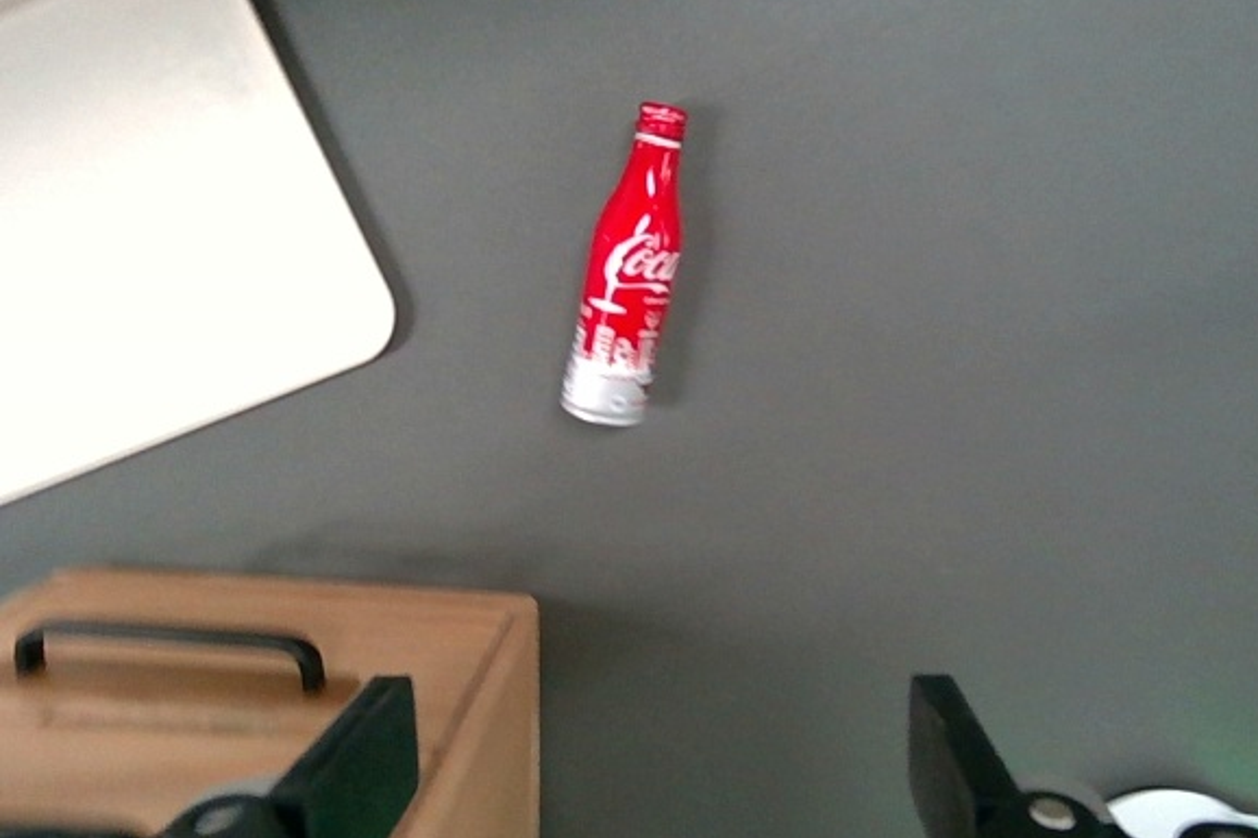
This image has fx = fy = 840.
gripper aperture needed for the bottle at x=636, y=249? No need to be exact. Reply in plain English.
Close to 2 inches.
What's the span of the bottle at x=636, y=249 along its longest direction? No need to be exact. Reply in plain English.
Roughly 7 inches.
From the camera, how far is the bottle at x=636, y=249? No need to be exact. Reply in plain English.
Estimated at 19 inches.
